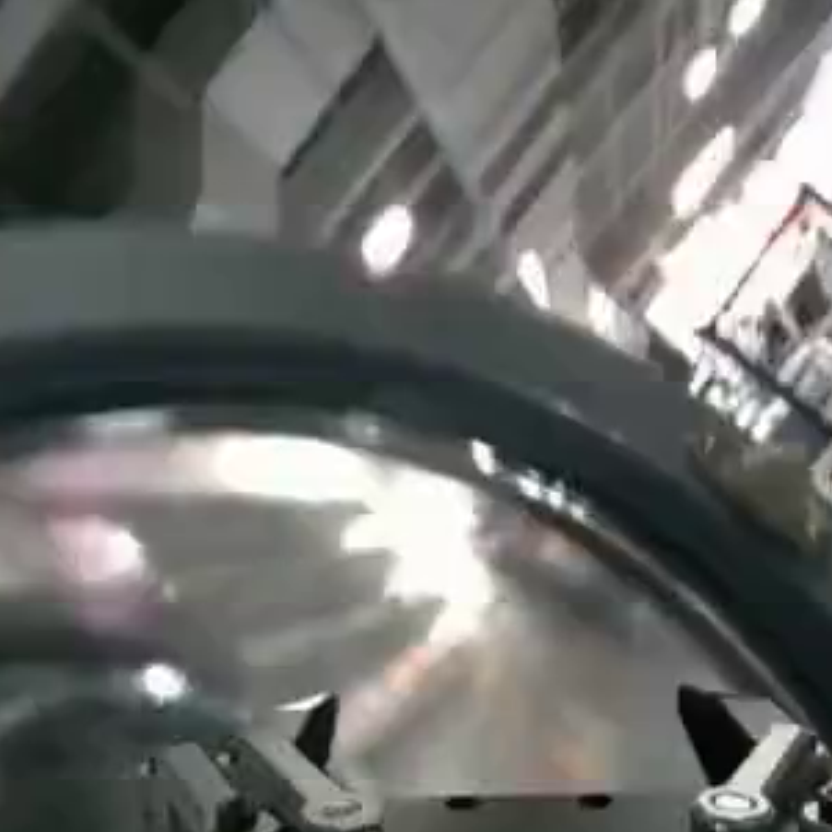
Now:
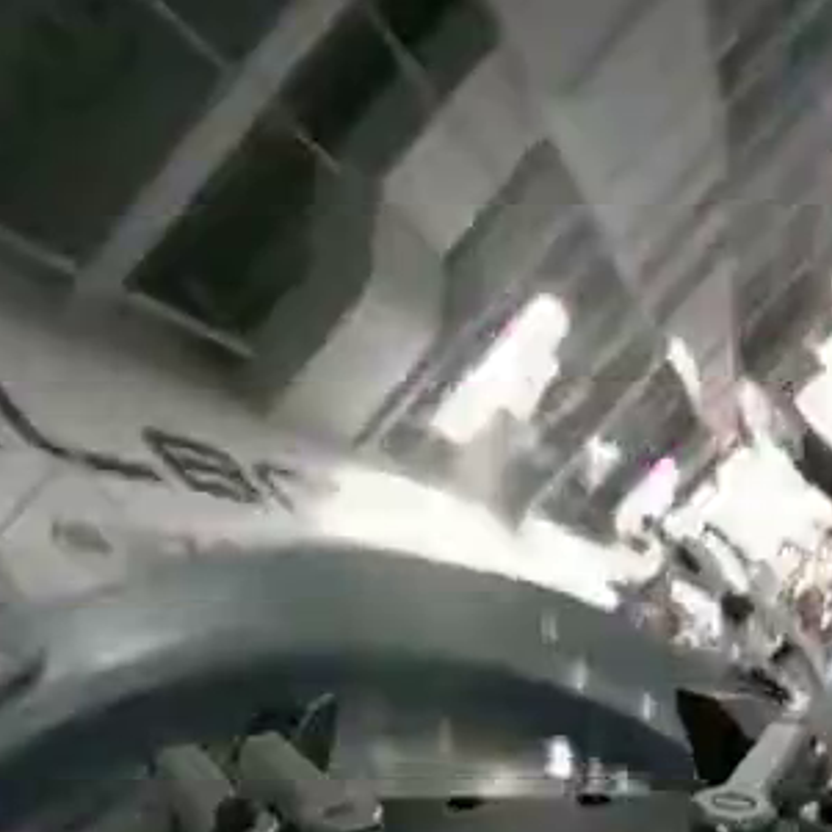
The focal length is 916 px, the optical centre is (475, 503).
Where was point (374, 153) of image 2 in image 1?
[194, 52]
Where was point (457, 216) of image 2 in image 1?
[291, 124]
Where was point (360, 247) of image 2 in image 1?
[187, 159]
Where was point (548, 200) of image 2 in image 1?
[386, 103]
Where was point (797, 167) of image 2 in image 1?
[630, 67]
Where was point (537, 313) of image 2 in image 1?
[383, 221]
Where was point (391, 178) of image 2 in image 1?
[214, 82]
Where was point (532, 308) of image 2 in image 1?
[377, 216]
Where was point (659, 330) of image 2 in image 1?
[507, 236]
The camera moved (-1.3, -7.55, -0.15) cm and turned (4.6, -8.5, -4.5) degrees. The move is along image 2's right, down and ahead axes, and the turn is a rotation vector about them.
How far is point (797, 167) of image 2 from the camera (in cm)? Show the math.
Match in image 1: (630, 67)
Lens distortion: small
Without the rotation = (630, 67) rotated by (-4.6, 8.5, 4.5) degrees = (798, 158)
Disparity in y = 158 − 167 = -9 px, too small to triangulate
Depth ≈ 697.9 cm
